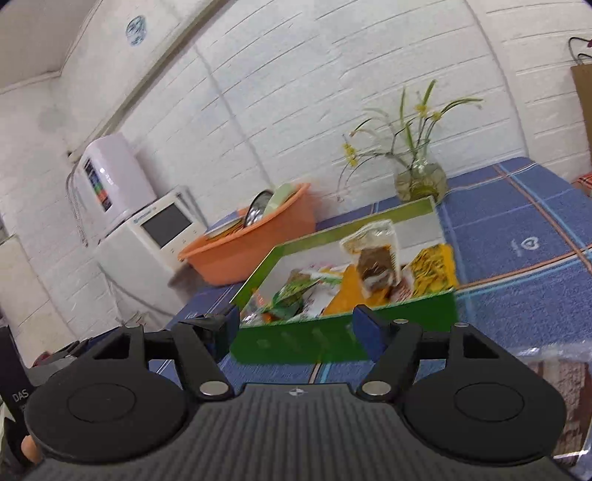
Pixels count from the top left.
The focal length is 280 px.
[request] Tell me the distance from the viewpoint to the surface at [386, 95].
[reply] 20.7in
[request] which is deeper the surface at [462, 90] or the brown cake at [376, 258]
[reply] The surface at [462, 90]
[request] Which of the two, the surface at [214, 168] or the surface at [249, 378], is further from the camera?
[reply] The surface at [214, 168]
